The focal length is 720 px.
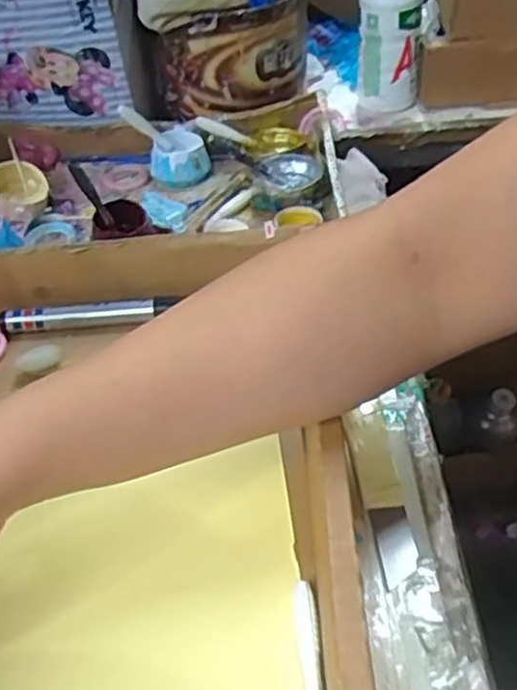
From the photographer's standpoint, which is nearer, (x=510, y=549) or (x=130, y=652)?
(x=130, y=652)

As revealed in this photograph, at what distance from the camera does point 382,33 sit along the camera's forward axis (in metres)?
0.586

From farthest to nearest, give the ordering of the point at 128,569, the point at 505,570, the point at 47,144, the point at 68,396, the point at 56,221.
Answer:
1. the point at 505,570
2. the point at 47,144
3. the point at 56,221
4. the point at 128,569
5. the point at 68,396

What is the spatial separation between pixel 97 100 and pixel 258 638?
424mm

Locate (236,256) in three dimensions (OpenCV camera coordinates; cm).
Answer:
(-1.4, -5.5, 44.5)

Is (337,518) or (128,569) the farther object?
(128,569)

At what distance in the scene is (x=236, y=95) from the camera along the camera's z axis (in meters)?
0.569

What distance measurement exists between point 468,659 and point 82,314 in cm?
28.4

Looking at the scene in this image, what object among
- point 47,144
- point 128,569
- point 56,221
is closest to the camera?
point 128,569

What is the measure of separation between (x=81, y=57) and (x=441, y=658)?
1.508 ft

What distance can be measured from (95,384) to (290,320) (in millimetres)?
81

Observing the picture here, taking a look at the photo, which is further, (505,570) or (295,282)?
(505,570)

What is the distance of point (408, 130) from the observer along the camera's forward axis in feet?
2.039

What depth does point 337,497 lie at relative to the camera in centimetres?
28.8

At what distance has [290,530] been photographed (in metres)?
0.336

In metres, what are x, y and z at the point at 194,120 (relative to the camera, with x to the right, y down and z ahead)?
(-0.051, -0.177, 0.565)

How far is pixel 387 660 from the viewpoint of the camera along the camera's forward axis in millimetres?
298

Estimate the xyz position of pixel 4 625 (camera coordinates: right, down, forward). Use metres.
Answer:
(-0.109, 0.119, 0.308)

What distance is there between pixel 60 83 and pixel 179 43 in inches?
3.80

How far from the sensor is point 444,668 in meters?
0.295

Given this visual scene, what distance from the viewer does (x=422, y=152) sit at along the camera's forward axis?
0.636 meters

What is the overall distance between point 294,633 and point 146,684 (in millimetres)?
63

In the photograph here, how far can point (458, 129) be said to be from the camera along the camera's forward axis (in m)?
0.625
